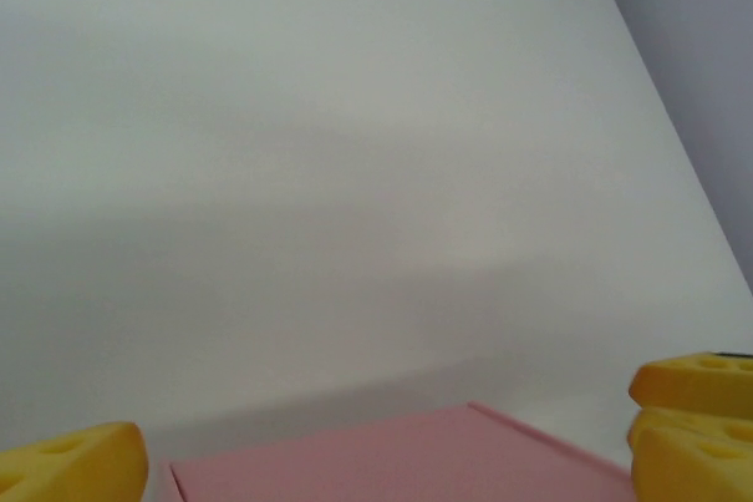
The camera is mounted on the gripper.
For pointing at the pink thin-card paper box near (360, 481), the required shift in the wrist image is down.
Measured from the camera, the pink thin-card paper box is 7 inches away.
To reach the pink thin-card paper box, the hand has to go left.
